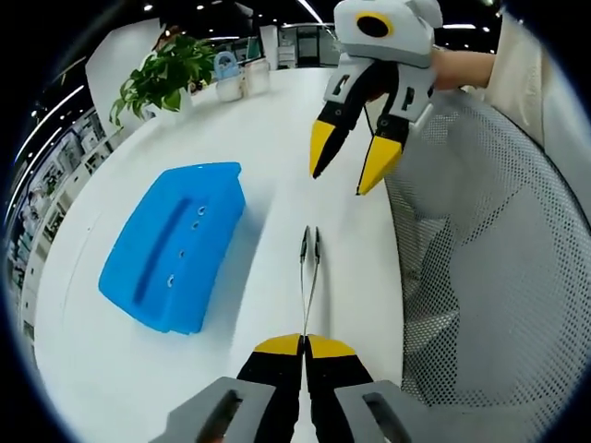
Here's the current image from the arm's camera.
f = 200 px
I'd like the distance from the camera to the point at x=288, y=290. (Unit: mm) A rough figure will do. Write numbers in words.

one hundred fifty-six millimetres

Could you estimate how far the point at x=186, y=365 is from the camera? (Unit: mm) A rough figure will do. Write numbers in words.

one hundred eighteen millimetres

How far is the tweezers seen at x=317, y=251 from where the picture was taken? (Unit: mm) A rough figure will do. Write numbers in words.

one hundred seventy-three millimetres

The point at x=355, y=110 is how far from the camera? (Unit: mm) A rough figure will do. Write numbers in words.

one hundred thirty-nine millimetres

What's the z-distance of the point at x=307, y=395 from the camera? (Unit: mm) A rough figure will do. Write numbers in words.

one hundred seven millimetres

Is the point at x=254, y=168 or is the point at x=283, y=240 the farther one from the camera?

the point at x=254, y=168

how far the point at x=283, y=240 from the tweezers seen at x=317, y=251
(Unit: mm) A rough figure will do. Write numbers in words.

thirty-five millimetres

